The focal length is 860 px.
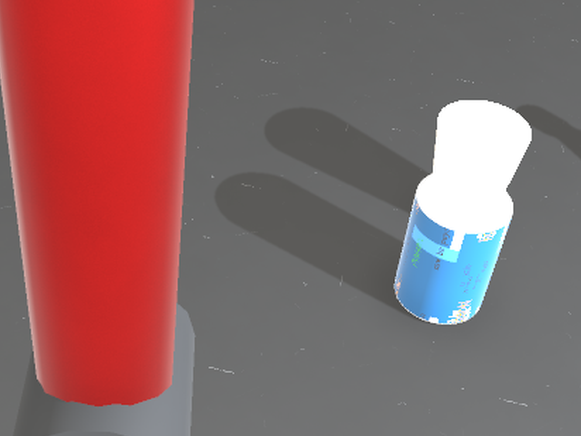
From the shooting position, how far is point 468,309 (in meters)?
0.70

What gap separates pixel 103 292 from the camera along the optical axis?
0.31 m

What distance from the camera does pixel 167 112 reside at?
27.3 centimetres

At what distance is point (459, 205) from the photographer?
65.4cm

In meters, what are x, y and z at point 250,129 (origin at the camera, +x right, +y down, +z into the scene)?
(-0.042, -0.091, 0.892)

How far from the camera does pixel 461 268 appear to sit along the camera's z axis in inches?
26.09

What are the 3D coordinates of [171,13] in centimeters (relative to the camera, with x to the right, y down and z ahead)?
(-3.5, -5.9, 25.1)

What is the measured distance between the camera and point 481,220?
0.64 metres

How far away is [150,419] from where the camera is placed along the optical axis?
1.188 ft

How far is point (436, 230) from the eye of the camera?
648 millimetres

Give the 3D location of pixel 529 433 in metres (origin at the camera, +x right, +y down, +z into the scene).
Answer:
(0.177, 0.160, 0.636)

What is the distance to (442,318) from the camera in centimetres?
70.0
